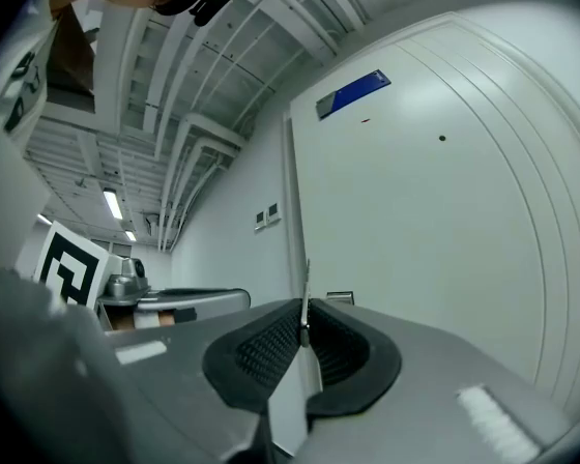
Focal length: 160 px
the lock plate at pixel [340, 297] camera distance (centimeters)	34.5
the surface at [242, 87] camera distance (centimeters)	86.6
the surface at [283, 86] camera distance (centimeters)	87.3
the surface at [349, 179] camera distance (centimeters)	37.4
